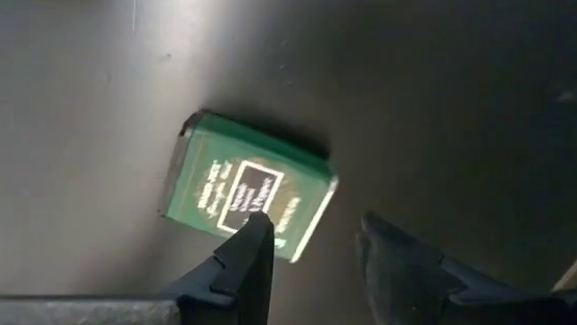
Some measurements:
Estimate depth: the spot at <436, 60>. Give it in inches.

about 7.2 in

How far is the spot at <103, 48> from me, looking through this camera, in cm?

about 17.8 cm

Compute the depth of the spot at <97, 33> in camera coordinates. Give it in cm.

about 17.4 cm

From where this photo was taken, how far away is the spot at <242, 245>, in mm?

about 78 mm

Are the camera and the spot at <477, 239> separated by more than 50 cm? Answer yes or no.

no

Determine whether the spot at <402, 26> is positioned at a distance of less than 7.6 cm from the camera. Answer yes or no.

no

